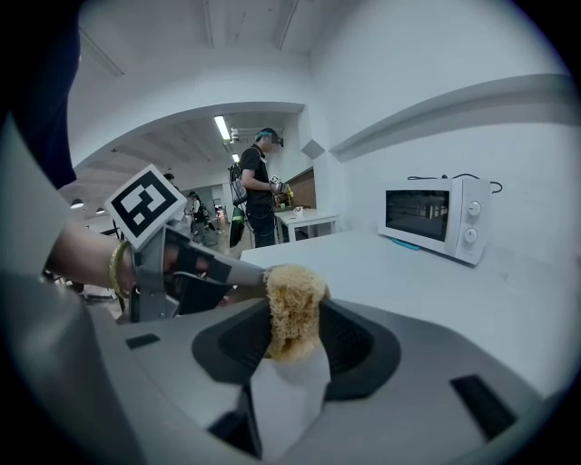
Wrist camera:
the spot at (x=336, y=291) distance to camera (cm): 29.6
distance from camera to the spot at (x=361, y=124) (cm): 88.2
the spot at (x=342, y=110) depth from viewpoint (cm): 102.3
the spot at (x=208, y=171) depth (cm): 444.6
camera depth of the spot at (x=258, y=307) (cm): 9.1
